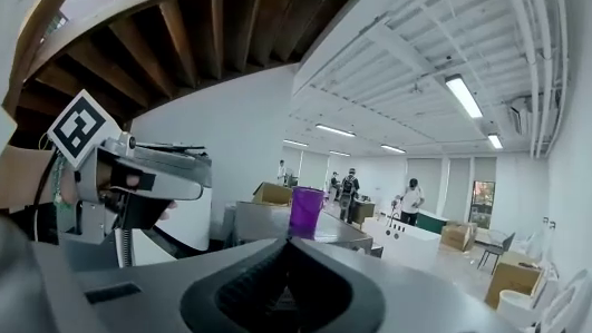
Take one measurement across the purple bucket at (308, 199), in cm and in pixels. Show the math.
Real size ≈ 14.5 cm
Edge pixels: (291, 206), (321, 209)
Size in pixels = √((321 - 291)² + (209 - 206)²) = 30 px
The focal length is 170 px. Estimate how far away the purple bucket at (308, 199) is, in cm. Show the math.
Depth = focal length · real size / size in pixels = 170 · 14.5 / 30 = 82.2 cm
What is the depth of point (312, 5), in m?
1.077
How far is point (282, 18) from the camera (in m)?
1.117
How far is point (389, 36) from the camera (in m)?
1.324
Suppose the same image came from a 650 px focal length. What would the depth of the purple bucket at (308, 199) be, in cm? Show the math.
Depth = focal length · real size / size in pixels = 650 · 14.5 / 30 = 314.2 cm
